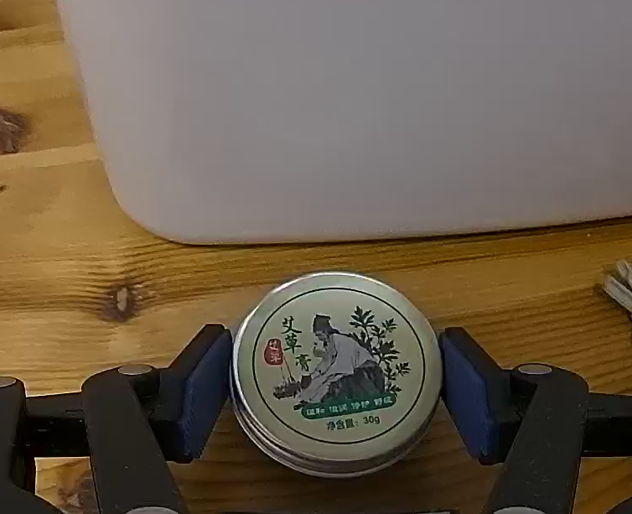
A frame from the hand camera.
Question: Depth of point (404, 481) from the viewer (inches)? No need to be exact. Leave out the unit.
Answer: 6

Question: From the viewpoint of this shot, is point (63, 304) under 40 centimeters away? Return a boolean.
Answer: true

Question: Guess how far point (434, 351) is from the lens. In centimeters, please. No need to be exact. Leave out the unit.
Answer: 14

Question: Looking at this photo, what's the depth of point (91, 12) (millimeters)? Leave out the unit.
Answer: 120

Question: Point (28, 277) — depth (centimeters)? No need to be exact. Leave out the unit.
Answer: 19

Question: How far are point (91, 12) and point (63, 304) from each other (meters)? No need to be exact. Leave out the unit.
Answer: 0.10

